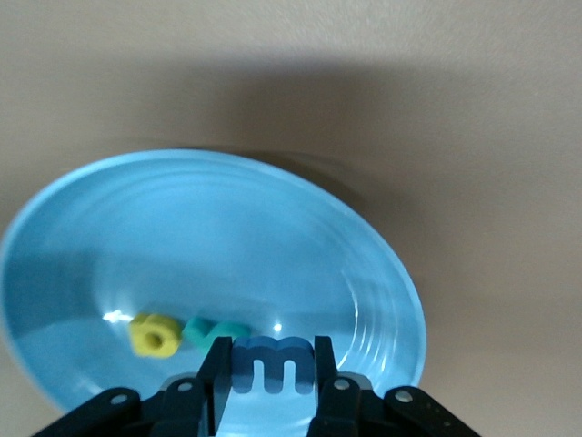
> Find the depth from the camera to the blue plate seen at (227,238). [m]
Around 0.161 meters
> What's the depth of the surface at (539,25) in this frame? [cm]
Around 12.1 centimeters
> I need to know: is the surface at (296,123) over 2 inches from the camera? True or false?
True
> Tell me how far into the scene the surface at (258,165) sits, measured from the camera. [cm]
Around 12.3 centimeters
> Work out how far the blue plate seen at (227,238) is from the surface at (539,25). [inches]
Around 5.6 inches
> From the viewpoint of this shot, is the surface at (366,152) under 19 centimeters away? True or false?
True
